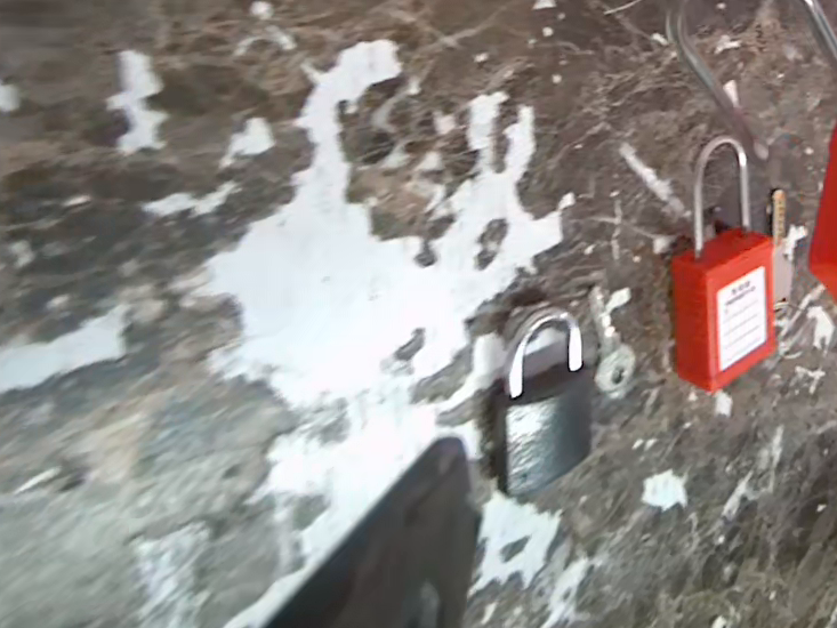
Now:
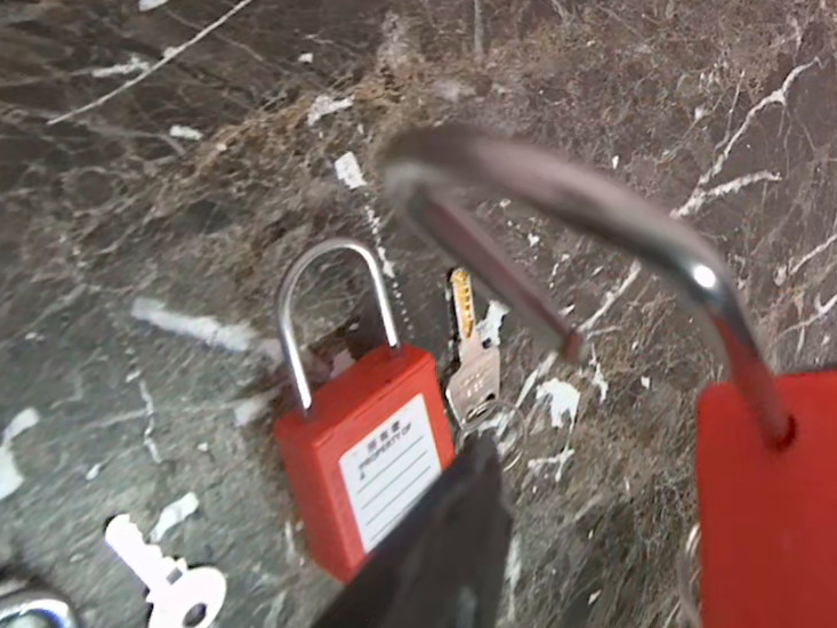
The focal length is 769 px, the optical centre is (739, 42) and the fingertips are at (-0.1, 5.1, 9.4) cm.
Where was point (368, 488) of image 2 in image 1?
[728, 321]
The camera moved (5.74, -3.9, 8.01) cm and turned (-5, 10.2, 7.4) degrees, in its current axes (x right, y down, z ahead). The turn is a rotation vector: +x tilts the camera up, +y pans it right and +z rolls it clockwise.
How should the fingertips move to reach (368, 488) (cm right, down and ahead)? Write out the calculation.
Same point in image 1: (728, 321)
Lens distortion: small
With the camera's turn undone = (728, 321) rotated by (5, -10.2, -7.4) degrees = (623, 259)
Parallax in x = 623 - 368 = 255 px
Pixels from centre = 623 - 739 = -116 px
Depth = (focal length × move right - pixels from centre × move ahead) / parallax = (769 × 5.74 - (-116) × 8.01) / 255 = (4414.06 - (-929.16)) / 255 = 5343.22 / 255 = 21.0 cm
Right of the camera ≈ -10.1 cm
Down from the camera ≈ 11.4 cm
Offset = (right, down, depth) - fingertips = (-10.1, 11.4, 21.0) - (-0.1, 5.1, 9.4) = (-10.0, 6.3, 11.6) cm
Between the fingers? no
